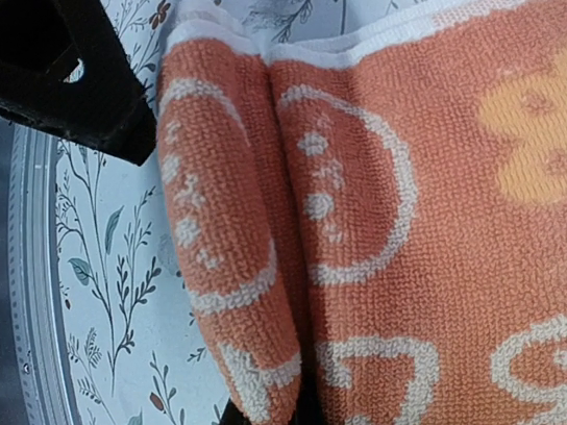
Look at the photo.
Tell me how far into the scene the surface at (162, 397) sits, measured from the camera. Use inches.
5.5 inches
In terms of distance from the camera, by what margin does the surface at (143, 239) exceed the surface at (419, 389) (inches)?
3.3 inches
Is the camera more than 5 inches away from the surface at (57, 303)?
Yes
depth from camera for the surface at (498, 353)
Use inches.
2.5 inches
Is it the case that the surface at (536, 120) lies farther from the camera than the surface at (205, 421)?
No
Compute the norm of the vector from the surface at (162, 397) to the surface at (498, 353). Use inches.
5.4 inches
